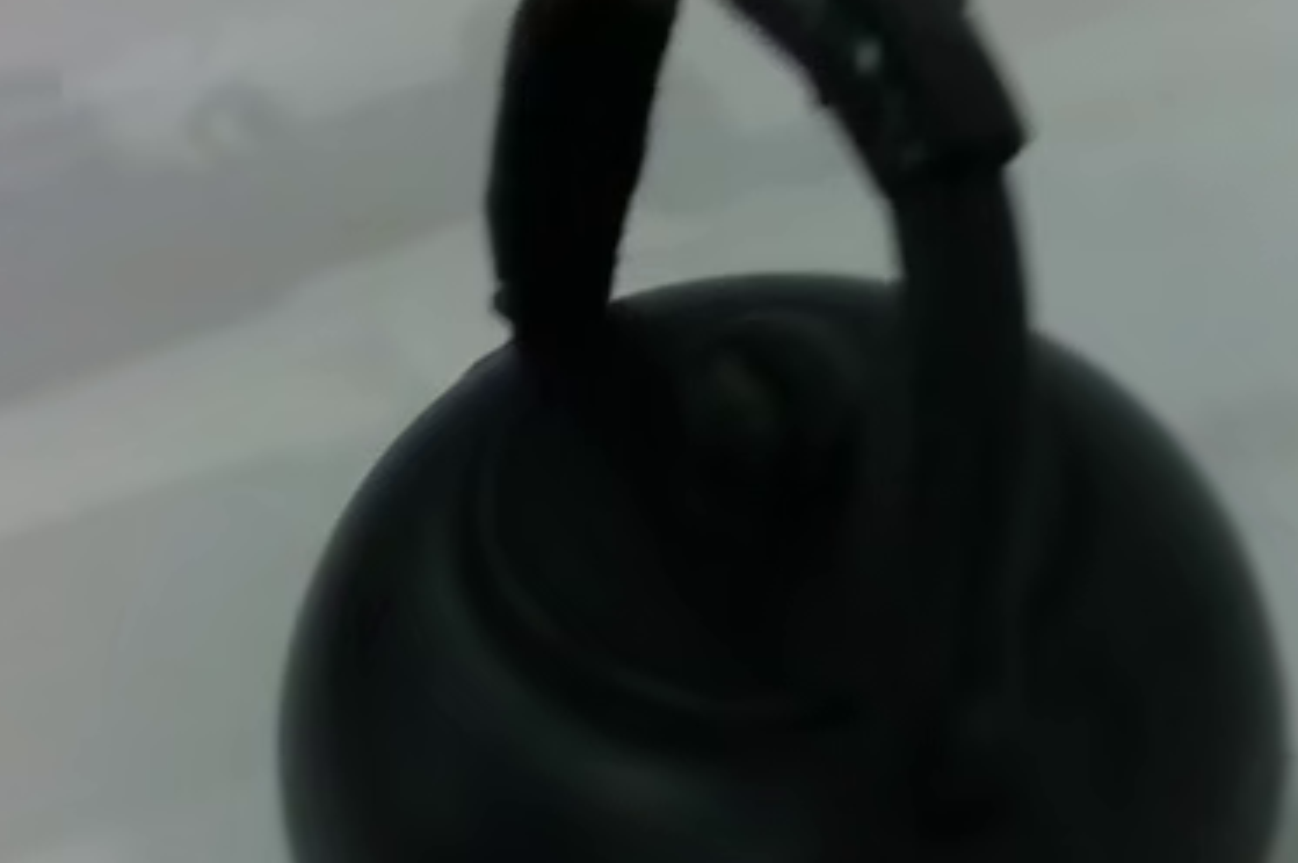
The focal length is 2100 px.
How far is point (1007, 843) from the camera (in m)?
0.220
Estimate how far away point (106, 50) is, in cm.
43.8
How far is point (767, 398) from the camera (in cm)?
22.9
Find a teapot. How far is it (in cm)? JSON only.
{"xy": [784, 735], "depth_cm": 21.8}
